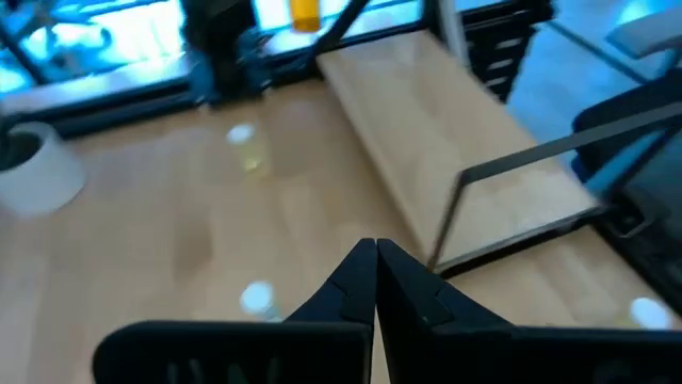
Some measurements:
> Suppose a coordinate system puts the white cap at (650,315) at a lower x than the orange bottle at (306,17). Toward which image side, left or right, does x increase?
left
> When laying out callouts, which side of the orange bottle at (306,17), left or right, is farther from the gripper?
left
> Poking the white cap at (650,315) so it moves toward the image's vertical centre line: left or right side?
right
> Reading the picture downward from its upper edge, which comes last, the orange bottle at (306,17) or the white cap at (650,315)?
the white cap
